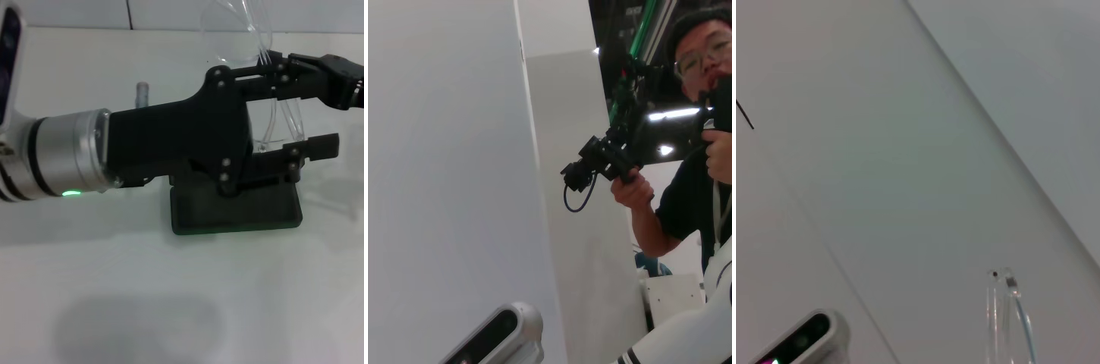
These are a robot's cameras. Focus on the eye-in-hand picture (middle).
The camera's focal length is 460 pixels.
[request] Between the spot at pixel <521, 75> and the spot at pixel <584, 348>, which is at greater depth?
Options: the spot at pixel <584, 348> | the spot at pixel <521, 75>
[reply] the spot at pixel <584, 348>
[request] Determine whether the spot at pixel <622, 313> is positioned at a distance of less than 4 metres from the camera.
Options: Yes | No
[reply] Yes
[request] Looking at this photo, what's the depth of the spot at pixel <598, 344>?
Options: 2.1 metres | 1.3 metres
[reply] 2.1 metres
